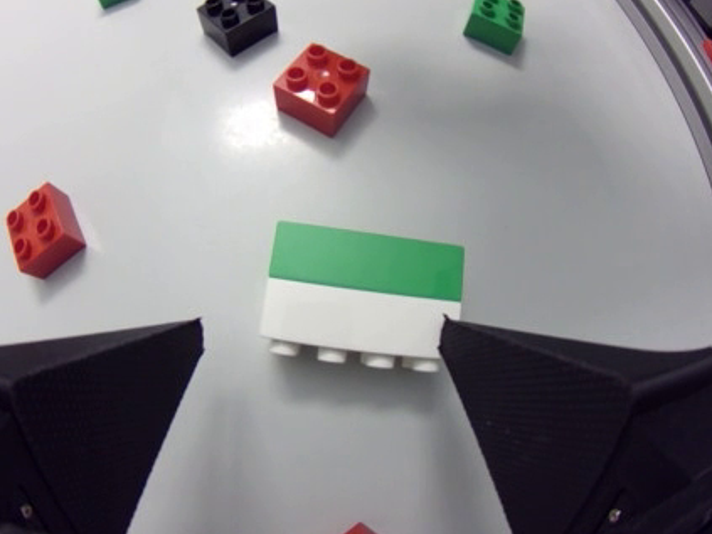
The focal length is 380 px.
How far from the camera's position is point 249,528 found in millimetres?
128

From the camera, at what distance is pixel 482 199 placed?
0.542 feet

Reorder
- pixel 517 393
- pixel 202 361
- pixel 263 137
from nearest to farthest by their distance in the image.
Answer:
pixel 517 393
pixel 202 361
pixel 263 137

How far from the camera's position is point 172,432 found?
0.133m

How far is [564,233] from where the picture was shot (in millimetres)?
167

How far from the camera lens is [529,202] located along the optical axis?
0.168m

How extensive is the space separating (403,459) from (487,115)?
164 millimetres

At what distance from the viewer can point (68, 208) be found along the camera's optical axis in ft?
0.460

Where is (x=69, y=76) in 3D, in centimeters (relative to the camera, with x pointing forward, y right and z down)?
(15.9, -17.0, -11.1)

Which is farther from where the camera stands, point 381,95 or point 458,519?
point 381,95

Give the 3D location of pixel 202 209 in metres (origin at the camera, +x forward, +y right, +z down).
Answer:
(0.152, -0.065, -0.024)

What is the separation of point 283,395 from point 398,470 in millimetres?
56

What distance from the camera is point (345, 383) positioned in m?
0.144

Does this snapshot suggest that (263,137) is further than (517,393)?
Yes

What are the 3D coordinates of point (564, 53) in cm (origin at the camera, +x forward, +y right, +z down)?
(19.4, 14.1, -13.4)

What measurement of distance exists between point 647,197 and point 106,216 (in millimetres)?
292

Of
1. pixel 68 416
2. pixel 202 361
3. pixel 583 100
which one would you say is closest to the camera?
pixel 68 416

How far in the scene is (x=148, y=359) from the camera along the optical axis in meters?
0.076

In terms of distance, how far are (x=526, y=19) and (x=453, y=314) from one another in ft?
0.687

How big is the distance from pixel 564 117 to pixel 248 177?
174 mm

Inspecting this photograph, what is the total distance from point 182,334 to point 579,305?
0.167 metres

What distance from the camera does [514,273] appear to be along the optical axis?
6.29 inches

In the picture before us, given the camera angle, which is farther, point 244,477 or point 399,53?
point 399,53
